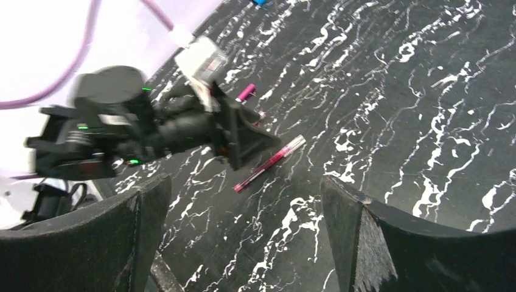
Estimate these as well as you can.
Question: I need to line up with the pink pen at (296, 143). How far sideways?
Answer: 0.074 metres to the right.

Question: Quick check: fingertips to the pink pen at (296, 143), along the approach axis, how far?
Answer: 0.205 metres.

